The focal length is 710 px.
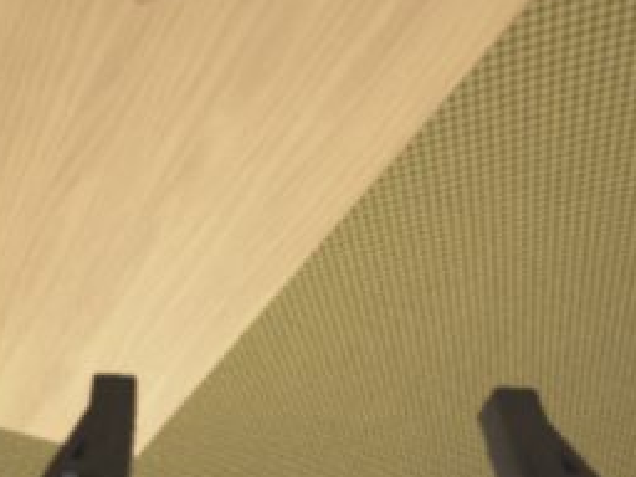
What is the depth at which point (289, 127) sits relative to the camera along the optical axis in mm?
428

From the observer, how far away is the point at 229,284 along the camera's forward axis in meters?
0.513

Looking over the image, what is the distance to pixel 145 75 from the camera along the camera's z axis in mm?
393

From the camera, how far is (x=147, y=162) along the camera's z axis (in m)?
0.432

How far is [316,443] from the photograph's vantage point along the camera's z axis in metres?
2.102

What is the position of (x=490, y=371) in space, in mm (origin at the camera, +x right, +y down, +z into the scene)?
(440, 350, 1920)

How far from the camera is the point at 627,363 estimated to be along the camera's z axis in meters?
1.947

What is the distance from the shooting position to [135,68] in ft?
1.277

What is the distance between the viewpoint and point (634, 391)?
2.038m

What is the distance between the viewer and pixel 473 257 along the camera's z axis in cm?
161.9

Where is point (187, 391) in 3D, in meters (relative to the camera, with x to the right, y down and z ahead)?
(-0.113, 0.133, 0.599)

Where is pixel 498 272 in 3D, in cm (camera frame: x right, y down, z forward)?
(39.1, 7.8, 166.0)
